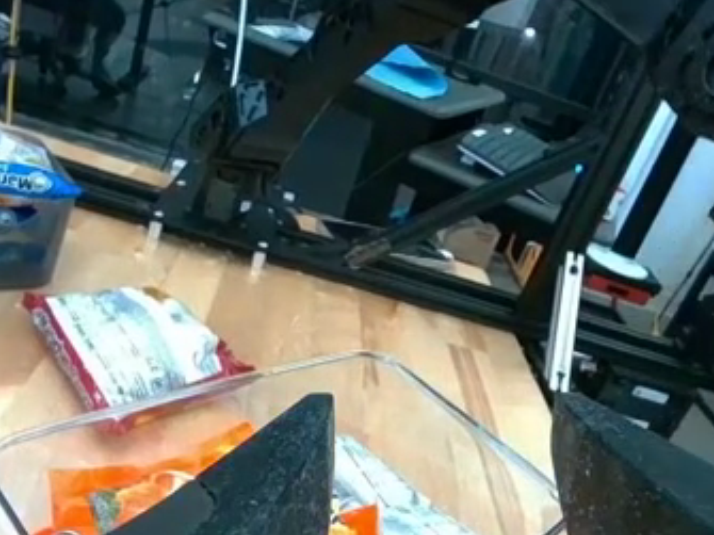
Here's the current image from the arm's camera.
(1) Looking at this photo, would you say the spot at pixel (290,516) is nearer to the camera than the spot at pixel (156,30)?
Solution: yes
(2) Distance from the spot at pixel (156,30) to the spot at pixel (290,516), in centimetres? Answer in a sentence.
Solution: The spot at pixel (290,516) and the spot at pixel (156,30) are 337.6 centimetres apart.
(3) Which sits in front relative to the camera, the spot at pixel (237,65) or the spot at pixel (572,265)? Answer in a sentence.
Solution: Comparing how far the spot at pixel (237,65) and the spot at pixel (572,265) are from the camera, the nearer is the spot at pixel (572,265).
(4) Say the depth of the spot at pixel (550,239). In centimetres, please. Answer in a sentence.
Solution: Relative to the camera, the spot at pixel (550,239) sits at a depth of 74.6 centimetres.
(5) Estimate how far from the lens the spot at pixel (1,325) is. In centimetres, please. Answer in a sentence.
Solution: The image puts the spot at pixel (1,325) at a depth of 49.3 centimetres.
